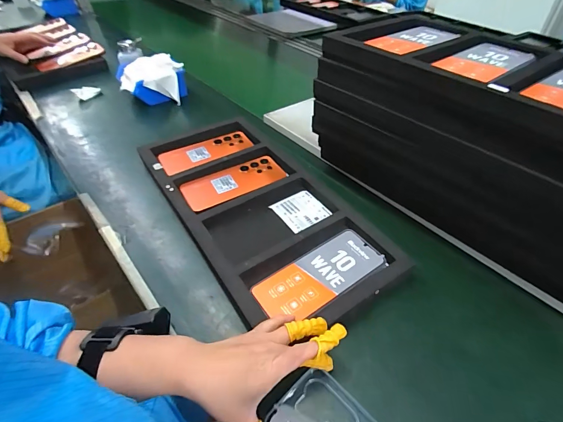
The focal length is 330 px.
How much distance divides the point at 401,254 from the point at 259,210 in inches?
9.14

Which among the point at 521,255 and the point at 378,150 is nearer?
the point at 521,255

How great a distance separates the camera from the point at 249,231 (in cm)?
49.0

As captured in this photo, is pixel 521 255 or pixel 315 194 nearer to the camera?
pixel 521 255

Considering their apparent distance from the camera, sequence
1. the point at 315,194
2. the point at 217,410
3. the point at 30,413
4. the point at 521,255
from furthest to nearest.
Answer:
the point at 315,194 → the point at 521,255 → the point at 217,410 → the point at 30,413

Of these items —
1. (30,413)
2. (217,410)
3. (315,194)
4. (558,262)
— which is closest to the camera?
(30,413)

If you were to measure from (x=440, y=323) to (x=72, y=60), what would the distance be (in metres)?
1.116

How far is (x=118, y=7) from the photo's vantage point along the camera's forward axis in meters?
1.683

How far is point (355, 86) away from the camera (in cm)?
45.1

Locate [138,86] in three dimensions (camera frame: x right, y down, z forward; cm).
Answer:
(-31.9, -28.3, 77.9)

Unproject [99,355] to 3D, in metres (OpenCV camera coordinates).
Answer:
(-0.166, 0.133, 0.320)

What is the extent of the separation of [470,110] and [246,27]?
1.222 meters

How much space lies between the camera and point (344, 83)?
46.4 cm

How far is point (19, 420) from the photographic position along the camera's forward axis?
8.30 inches

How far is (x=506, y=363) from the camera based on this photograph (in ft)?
1.142

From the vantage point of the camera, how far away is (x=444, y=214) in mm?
446

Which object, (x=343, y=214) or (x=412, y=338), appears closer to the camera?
(x=412, y=338)

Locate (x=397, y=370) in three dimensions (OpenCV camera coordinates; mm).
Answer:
(133, 181, 359)

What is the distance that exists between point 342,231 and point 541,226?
241 mm

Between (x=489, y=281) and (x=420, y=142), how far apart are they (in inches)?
8.40

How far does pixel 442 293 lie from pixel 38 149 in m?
1.125

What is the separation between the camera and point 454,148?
1.212ft

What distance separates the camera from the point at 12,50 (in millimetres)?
931
